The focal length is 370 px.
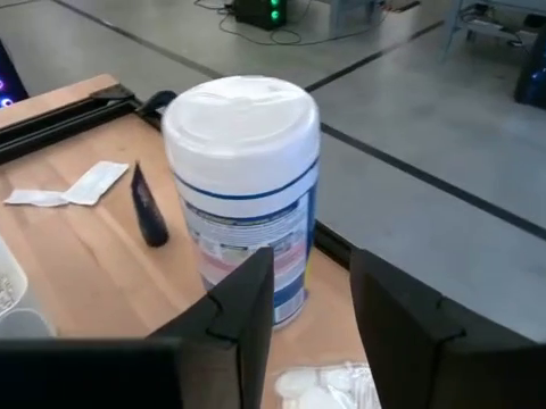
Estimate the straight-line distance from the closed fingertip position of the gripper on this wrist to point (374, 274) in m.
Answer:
0.03

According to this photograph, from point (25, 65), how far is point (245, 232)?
3.48m

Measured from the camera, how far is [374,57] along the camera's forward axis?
112.73 inches

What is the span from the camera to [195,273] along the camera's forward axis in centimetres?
40.7

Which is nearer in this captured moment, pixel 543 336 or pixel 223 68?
pixel 543 336

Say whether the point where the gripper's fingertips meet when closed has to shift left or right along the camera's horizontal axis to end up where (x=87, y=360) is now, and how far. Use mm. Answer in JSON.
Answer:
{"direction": "left", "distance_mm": 30}

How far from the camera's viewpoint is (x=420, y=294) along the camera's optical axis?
75 millimetres

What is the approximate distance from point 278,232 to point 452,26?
2.93 meters

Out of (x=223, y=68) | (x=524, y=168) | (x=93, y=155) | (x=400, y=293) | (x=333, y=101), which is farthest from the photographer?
(x=223, y=68)

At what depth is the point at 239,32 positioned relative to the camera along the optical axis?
331.5cm

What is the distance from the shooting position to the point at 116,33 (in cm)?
338.4

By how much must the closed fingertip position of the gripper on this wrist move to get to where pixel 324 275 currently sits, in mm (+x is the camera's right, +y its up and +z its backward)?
(43, -59, -290)

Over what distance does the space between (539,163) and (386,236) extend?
1.03 meters

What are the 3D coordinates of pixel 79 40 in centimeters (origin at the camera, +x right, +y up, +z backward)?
(-172.3, 146.2, -329.1)

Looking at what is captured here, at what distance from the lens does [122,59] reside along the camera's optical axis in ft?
9.69

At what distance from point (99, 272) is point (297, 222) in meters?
0.26

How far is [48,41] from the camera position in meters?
3.28

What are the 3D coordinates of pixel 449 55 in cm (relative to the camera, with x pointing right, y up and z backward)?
(139.1, 117.5, -284.7)

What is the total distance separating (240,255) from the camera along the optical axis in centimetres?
26.6

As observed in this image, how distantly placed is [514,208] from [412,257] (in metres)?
0.60

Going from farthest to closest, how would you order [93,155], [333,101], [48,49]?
[48,49] > [333,101] > [93,155]

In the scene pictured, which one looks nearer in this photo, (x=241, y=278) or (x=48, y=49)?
(x=241, y=278)

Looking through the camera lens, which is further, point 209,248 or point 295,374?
point 295,374

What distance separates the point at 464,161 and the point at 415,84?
86.9 cm

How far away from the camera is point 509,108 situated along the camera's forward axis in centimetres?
226.1

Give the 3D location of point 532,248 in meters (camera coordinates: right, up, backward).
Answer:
(1.066, -0.180, -1.477)

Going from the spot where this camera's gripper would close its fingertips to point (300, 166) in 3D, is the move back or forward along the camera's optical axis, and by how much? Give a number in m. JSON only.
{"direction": "forward", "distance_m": 0.127}
